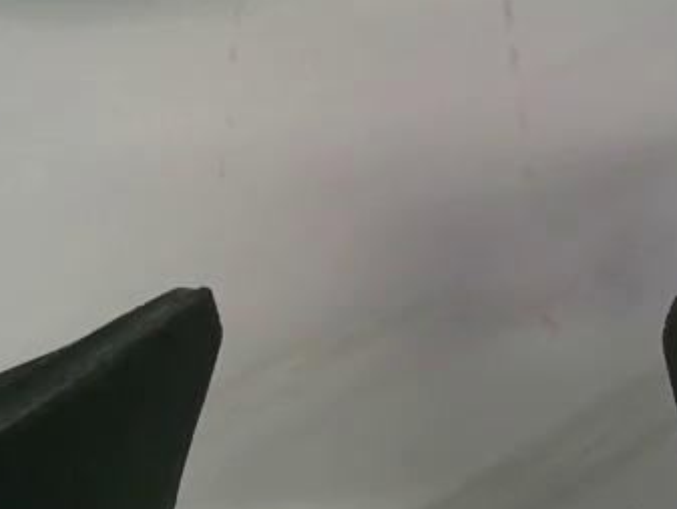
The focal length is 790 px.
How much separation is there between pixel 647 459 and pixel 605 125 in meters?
0.100

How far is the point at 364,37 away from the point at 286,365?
113mm

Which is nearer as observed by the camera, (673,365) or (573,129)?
(673,365)

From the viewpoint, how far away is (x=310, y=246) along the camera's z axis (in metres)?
0.228

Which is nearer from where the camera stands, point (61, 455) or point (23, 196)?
point (61, 455)

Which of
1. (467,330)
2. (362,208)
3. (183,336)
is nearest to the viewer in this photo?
(183,336)

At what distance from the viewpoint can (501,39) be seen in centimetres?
25.1

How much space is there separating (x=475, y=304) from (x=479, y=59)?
0.085 metres

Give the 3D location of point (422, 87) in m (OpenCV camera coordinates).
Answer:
(0.027, -0.053, 0.247)

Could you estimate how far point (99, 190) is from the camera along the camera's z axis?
0.247 meters

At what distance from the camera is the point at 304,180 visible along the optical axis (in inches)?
9.36

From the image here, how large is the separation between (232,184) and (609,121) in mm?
116

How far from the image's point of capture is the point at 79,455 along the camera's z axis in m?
0.102

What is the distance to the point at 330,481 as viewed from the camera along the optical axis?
198 mm

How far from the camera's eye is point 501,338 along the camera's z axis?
20.7 cm

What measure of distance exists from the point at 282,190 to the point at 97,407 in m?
0.137

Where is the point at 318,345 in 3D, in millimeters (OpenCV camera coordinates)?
(-5, 24, 214)

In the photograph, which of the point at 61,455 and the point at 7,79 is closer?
the point at 61,455

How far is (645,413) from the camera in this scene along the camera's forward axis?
0.192 m

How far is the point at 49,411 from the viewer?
0.094 meters

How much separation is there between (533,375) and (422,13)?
12.9 centimetres

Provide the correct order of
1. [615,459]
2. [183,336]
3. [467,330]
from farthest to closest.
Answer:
[467,330] > [615,459] > [183,336]

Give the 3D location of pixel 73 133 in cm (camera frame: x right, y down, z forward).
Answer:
(-8.1, -3.8, 25.8)
